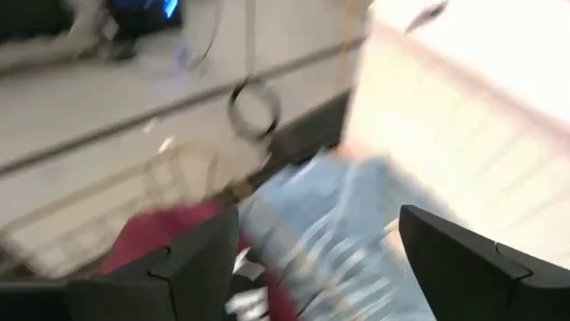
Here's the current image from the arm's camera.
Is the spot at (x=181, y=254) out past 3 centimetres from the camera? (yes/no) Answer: yes
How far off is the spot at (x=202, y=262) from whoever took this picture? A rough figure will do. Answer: 7 centimetres
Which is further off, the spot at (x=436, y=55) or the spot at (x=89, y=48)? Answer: the spot at (x=89, y=48)
